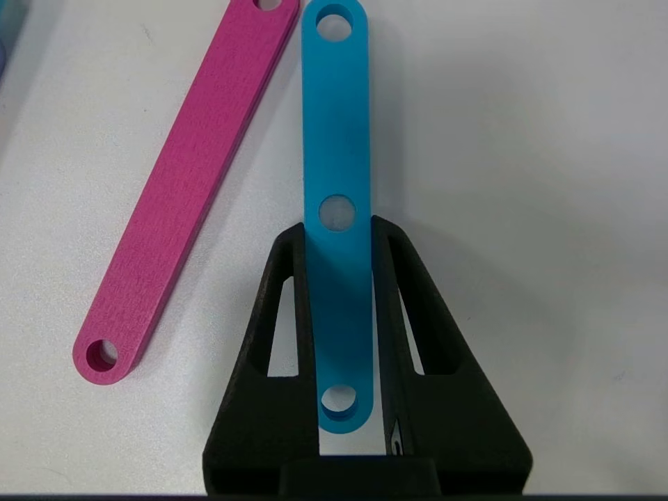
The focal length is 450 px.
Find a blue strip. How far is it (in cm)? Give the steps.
Location: (335, 60)
Edge pixels: (305, 217), (370, 215)
Span in the image = √((370 - 305)² + (217 - 215)²) = 65 px
Actual span ≈ 1.8 cm
Depth = focal length · actual span / span in the image = 450 · 1.8 / 65 = 12.5 cm
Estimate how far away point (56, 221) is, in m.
0.135
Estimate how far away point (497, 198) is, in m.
0.132
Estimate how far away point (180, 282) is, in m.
0.134
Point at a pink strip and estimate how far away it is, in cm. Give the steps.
Location: (254, 30)
Edge pixels: (151, 171), (212, 199)
Span in the image = √((212 - 151)² + (199 - 171)²) = 67 px
Actual span ≈ 1.9 cm
Depth = focal length · actual span / span in the image = 450 · 1.9 / 67 = 12.8 cm
